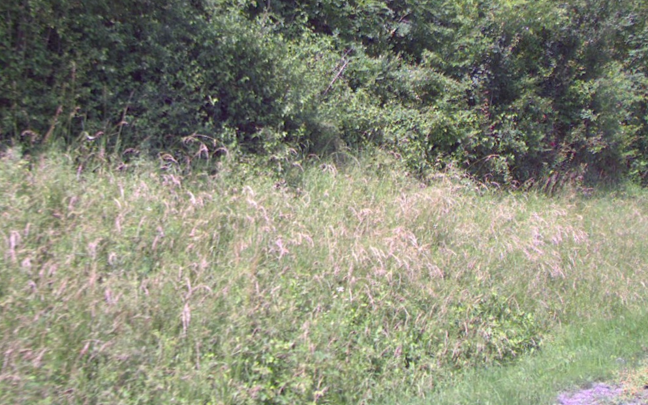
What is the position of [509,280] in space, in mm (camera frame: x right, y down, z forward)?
(2251, 924, 8385)

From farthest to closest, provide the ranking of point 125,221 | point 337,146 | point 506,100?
point 506,100 → point 337,146 → point 125,221

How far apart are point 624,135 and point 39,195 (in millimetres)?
15353

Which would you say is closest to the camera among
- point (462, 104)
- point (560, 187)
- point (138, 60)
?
point (138, 60)

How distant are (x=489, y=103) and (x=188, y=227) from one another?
765cm

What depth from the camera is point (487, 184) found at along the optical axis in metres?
12.5

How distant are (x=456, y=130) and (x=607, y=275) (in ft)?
11.0

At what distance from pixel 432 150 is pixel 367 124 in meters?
1.81

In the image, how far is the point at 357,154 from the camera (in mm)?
10389

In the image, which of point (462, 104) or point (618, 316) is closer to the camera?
point (618, 316)

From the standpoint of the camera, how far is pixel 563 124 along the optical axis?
15757 mm

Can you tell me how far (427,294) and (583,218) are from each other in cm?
660

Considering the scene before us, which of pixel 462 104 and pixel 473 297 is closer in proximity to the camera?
pixel 473 297

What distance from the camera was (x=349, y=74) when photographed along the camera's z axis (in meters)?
11.7

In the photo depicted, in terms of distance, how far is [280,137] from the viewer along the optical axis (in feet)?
31.5

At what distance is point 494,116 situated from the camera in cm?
1296

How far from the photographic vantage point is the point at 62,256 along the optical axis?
507 centimetres

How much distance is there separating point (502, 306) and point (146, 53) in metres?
5.21

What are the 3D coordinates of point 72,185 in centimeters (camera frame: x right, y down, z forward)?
(-232, -15, 575)

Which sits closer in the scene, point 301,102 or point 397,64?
point 301,102

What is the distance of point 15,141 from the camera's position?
6.49 metres

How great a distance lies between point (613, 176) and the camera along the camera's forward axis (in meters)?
18.5

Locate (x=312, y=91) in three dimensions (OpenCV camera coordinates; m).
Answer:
(-0.20, -1.63, 9.96)
